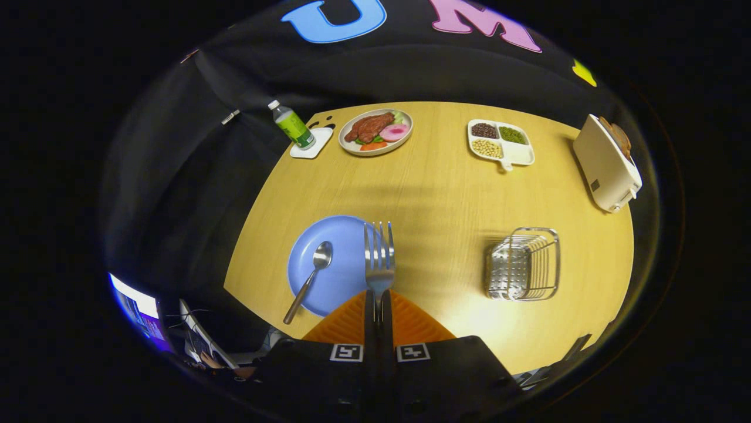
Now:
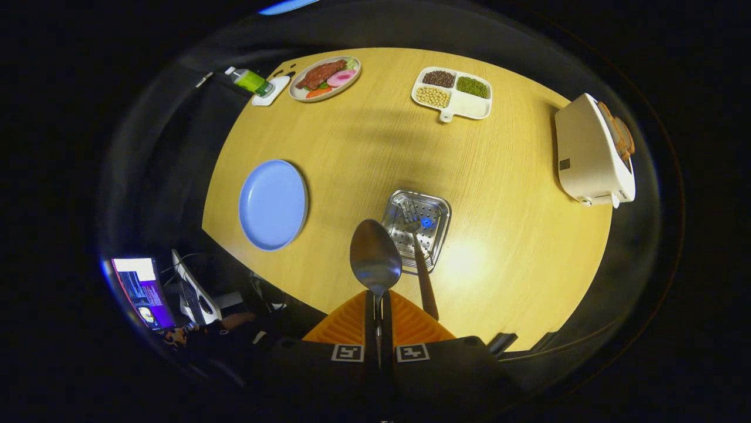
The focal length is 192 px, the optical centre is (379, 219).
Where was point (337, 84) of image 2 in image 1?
[392, 139]
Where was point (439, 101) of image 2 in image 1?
[495, 152]
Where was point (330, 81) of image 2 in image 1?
[383, 134]
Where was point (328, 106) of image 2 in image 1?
[388, 161]
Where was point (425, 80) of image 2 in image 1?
[474, 133]
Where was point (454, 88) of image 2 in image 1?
[500, 139]
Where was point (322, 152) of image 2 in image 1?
[394, 208]
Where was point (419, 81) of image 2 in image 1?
[470, 134]
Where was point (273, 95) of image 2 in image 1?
[316, 147]
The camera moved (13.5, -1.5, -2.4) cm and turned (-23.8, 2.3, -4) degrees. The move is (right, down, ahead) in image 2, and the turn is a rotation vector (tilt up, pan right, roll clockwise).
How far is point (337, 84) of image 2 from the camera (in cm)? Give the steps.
In image 1: (392, 139)
Lens distortion: too large to triangulate
Estimated depth: about 34.3 cm
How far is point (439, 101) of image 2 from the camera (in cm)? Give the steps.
In image 1: (495, 152)
Lens distortion: too large to triangulate
Estimated depth: about 28.4 cm
